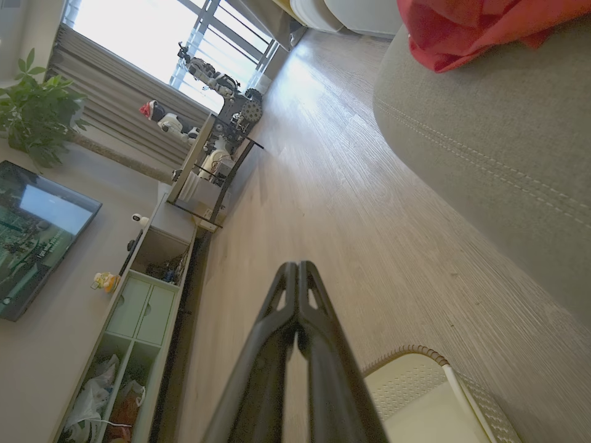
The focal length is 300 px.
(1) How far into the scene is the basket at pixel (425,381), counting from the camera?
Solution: 413 mm
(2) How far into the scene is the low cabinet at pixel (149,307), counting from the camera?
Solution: 1745 mm
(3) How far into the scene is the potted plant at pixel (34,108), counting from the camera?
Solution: 2721 mm
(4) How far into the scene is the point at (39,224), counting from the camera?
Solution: 2152 mm
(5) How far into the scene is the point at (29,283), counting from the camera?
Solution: 1820 mm
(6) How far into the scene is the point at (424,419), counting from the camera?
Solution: 443 mm
